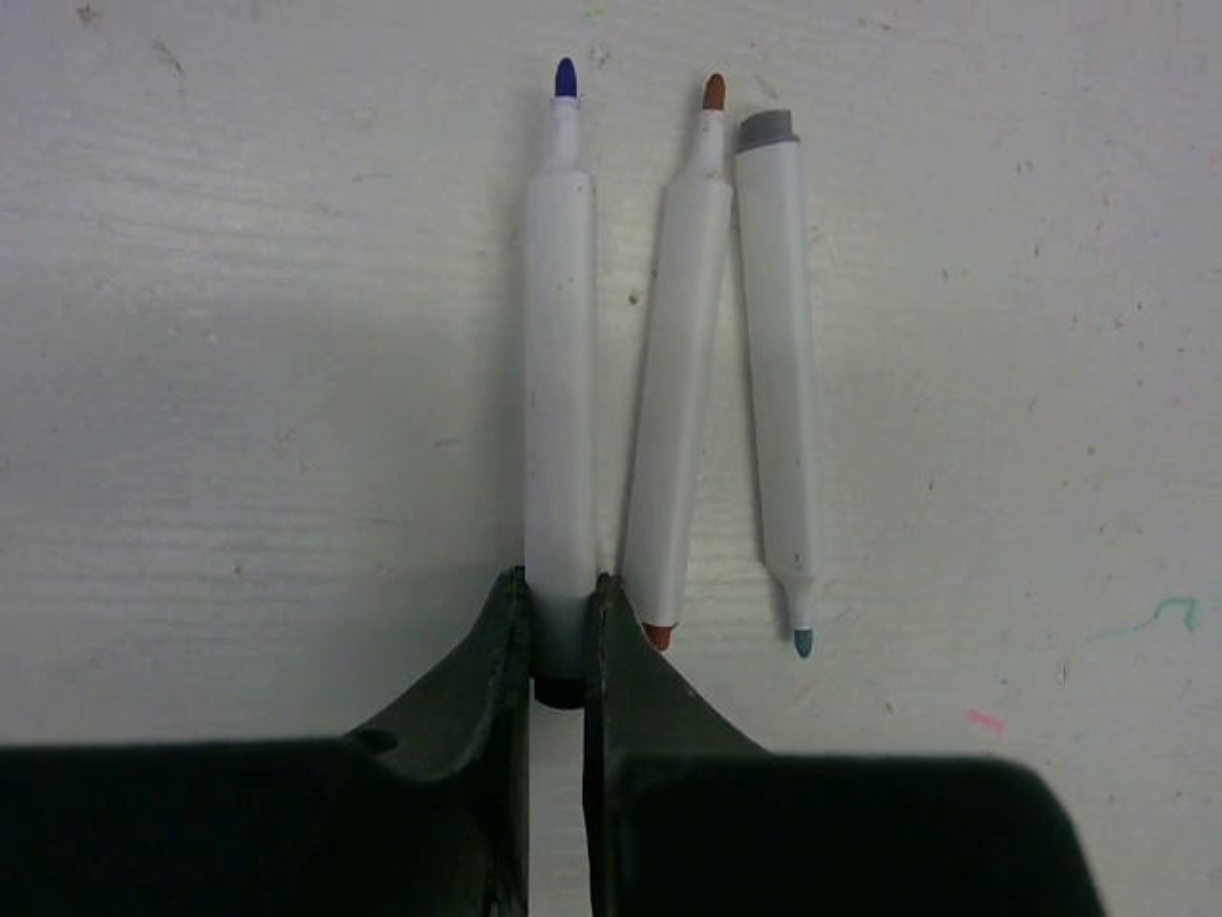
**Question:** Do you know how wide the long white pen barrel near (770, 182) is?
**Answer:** 1.3 centimetres.

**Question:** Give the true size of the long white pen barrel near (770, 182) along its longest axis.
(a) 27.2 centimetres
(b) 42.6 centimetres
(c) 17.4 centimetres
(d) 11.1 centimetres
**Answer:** d

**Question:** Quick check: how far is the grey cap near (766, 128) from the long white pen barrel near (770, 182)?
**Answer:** 1.0 centimetres.

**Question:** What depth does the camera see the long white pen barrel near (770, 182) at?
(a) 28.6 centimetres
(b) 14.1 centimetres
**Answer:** b

